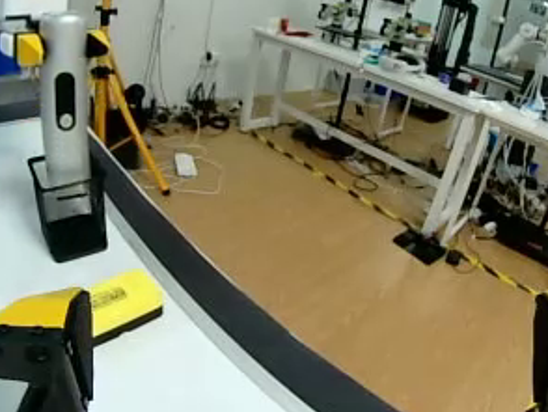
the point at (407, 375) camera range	124 cm
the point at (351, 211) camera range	212 cm
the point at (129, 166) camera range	208 cm
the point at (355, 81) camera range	397 cm
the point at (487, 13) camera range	460 cm
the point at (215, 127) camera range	280 cm
